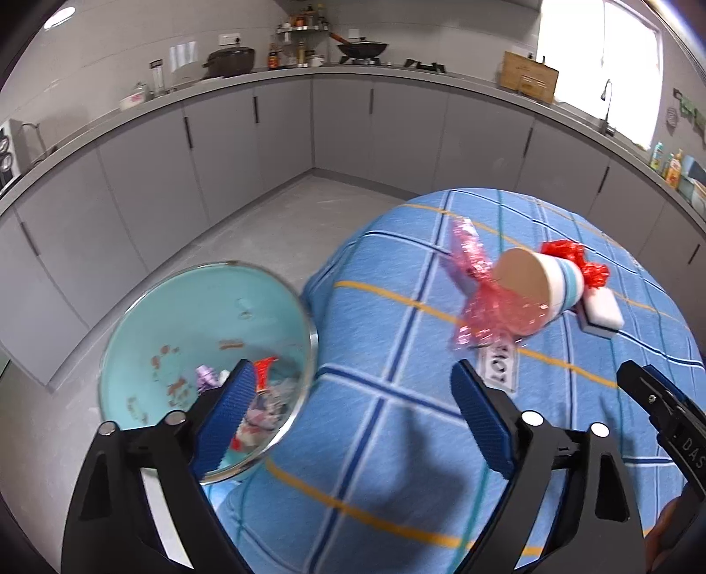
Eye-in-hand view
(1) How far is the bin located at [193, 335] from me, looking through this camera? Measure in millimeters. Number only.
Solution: 304
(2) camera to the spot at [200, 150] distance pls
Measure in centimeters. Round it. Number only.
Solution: 94
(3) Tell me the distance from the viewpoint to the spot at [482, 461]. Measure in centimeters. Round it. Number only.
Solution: 13
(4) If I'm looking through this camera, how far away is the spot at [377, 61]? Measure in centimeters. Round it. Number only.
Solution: 124
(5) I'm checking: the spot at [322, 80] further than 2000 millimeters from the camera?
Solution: No
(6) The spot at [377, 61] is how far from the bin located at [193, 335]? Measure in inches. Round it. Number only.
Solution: 71
